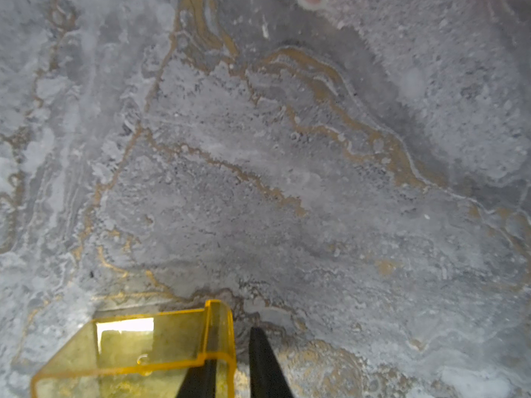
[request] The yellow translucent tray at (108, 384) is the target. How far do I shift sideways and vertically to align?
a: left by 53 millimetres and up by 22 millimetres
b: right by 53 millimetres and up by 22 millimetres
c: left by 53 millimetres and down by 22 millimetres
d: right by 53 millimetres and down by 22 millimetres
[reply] c
